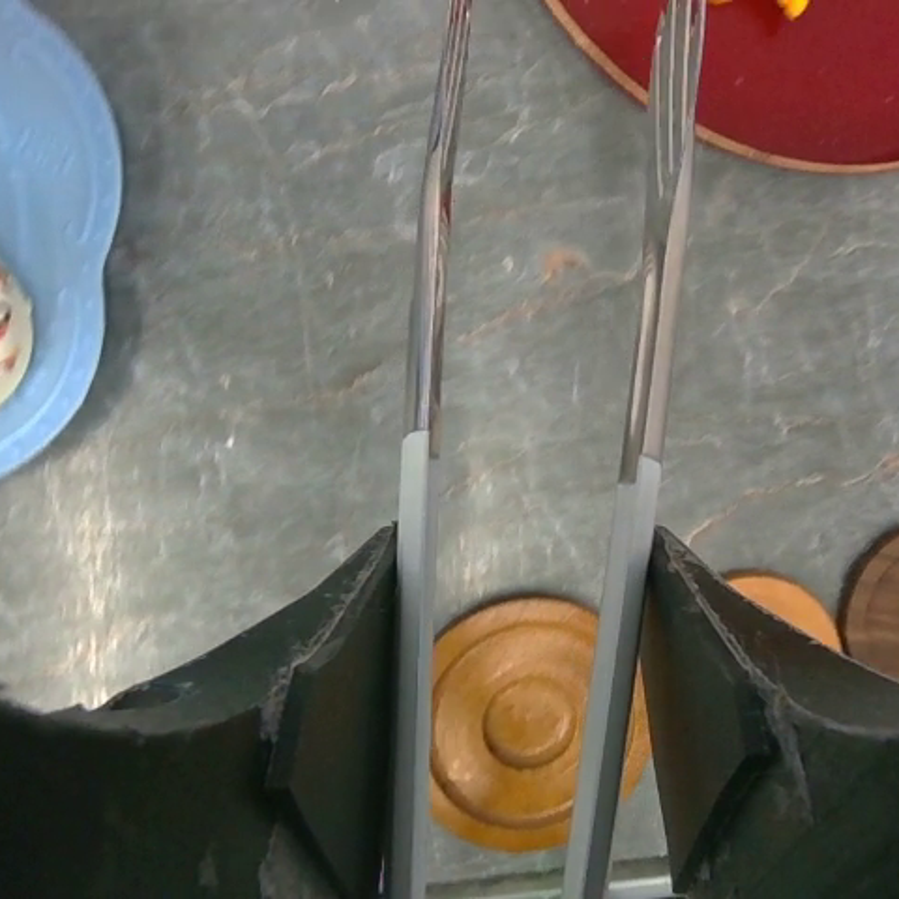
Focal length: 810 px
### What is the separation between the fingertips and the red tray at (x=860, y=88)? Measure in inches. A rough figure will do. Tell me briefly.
It's 12 inches.

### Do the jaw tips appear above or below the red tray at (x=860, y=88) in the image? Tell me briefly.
The jaw tips appear below the red tray at (x=860, y=88) in the image.

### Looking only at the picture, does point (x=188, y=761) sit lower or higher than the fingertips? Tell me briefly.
Point (x=188, y=761) is lower in the picture.

